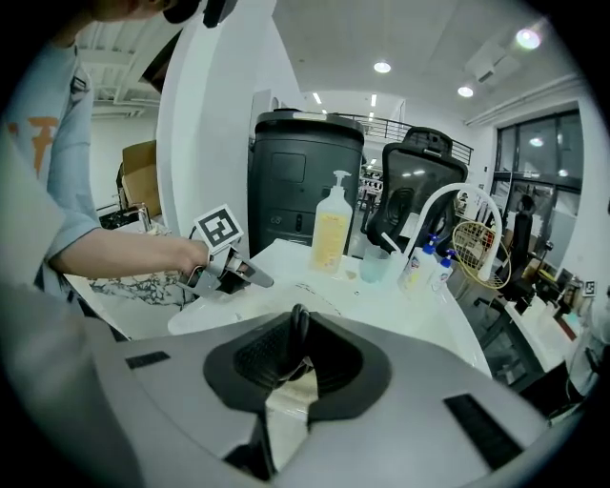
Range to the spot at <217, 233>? 21 centimeters
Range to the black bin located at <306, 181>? 60 centimeters
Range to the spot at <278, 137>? 53 centimeters
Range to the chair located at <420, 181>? 66 centimeters
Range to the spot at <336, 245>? 40 centimeters
